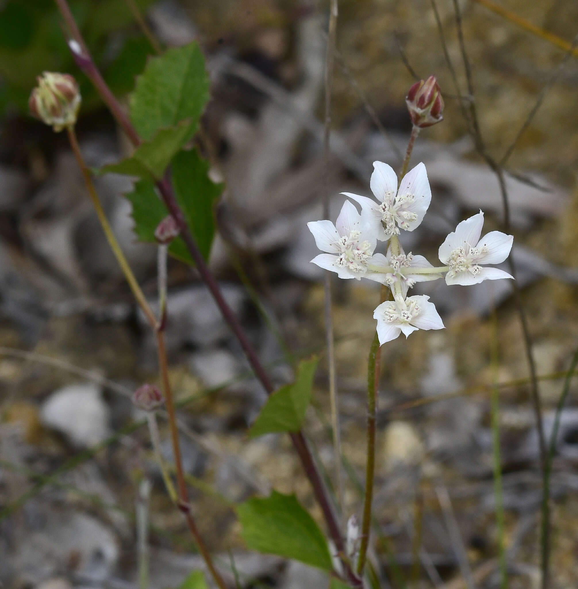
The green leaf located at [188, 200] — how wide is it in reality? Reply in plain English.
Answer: The span of the green leaf located at [188, 200] from edge to edge is 0.8 inches.
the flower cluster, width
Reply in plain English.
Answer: Edge to edge, the flower cluster spans 1.4 inches.
